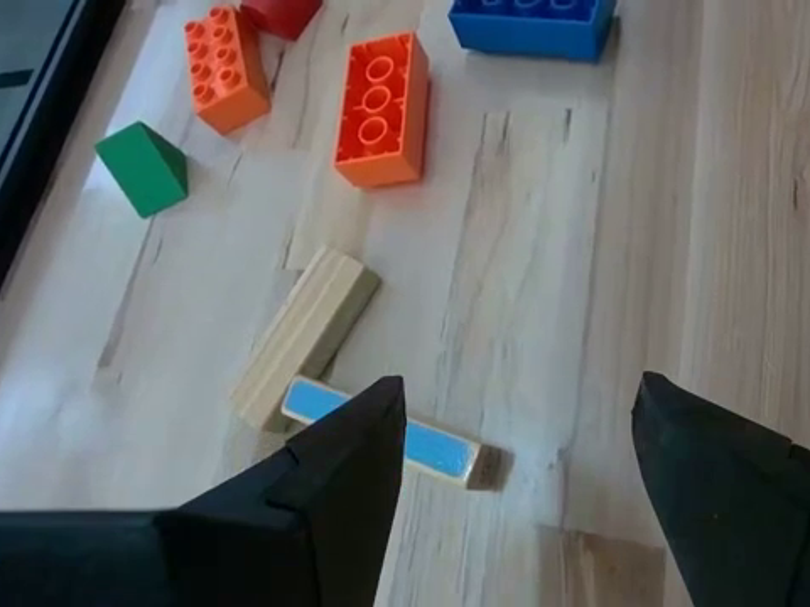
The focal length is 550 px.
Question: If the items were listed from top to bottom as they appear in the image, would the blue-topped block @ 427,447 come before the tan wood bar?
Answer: No

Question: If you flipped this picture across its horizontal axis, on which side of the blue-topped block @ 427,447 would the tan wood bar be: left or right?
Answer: Left

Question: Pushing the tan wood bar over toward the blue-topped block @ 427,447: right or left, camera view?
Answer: Right

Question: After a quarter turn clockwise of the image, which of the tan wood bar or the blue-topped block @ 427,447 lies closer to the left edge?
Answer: The blue-topped block

